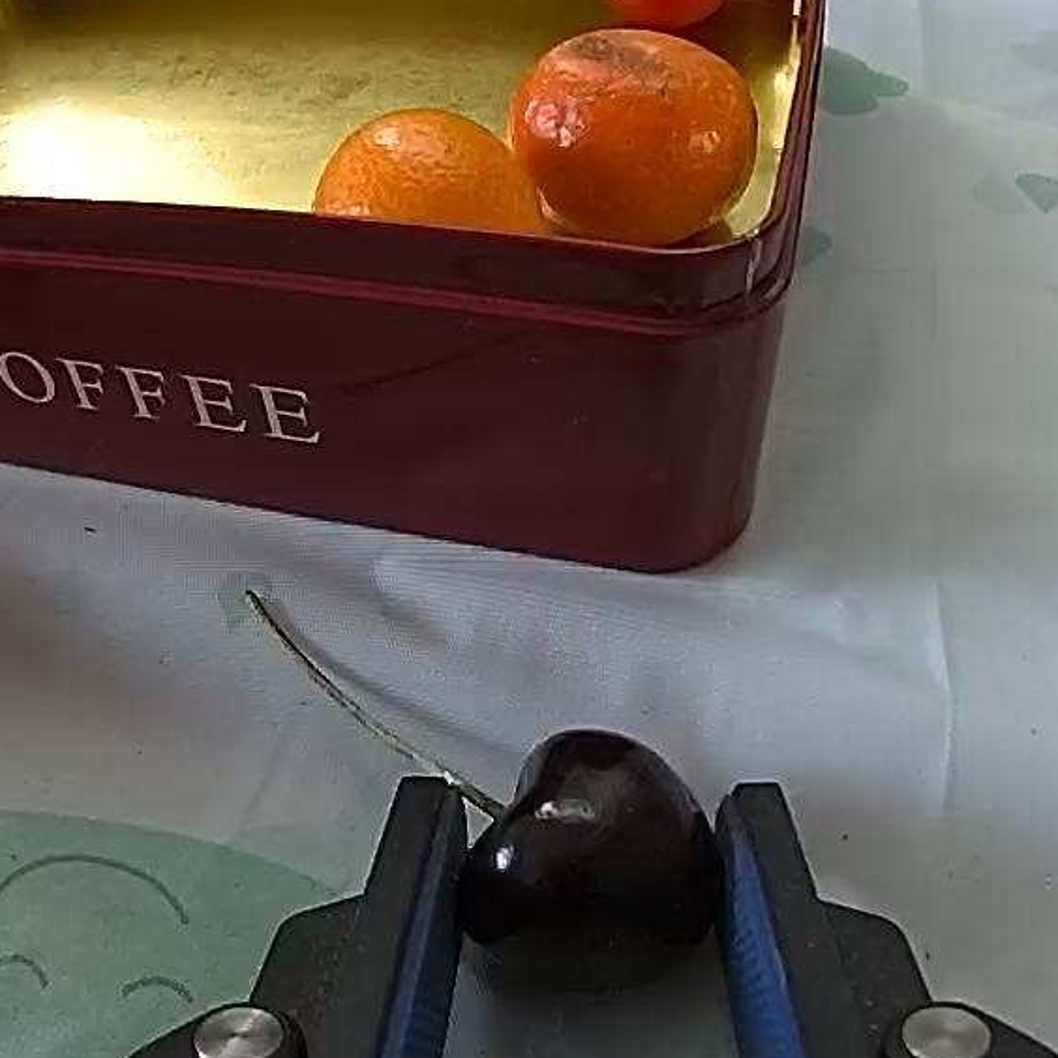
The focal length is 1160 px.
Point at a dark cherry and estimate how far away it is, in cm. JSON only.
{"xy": [589, 882], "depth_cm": 10.7}
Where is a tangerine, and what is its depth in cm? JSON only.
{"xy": [411, 164], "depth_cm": 16.2}
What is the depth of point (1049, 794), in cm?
13.3
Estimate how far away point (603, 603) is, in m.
0.151
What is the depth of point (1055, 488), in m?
0.165
